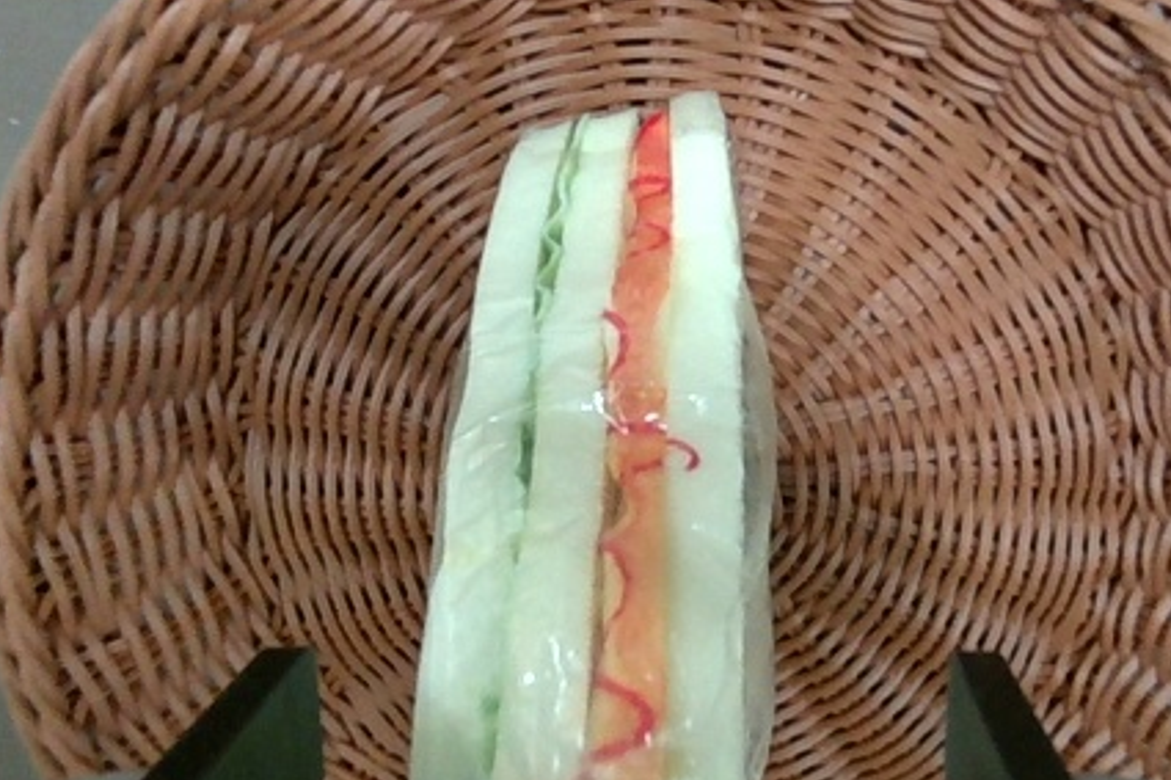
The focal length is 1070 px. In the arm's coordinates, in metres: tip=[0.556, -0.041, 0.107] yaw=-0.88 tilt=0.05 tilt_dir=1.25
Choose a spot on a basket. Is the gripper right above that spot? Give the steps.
Basket: pixel (1084, 354)
Going straight down, the gripper lands at: (641, 668)
Offset right in the picture ≈ 0.096 m
Offset up in the picture ≈ 0.034 m
Picture right, in the arm's axes = (cos(yaw), sin(yaw)) = (cos(-0.88), sin(-0.88)) = (0.637, -0.771)
Picture up, in the arm's axes = (-sin(yaw), cos(yaw)) = (0.771, 0.637)
Move = offset right × picture right + offset up × picture up = 0.096 × (0.637, -0.771) + 0.034 × (0.771, 0.637) = (0.087, -0.052) m
Target = tip + move = (0.556, -0.041) + (0.087, -0.052) = (0.643, -0.093) m
Distance to move = √(0.087² + (-0.052)²) = 0.101 m
Lined up (within 0.02 m)? 0.101 ≥ 0.02, so no
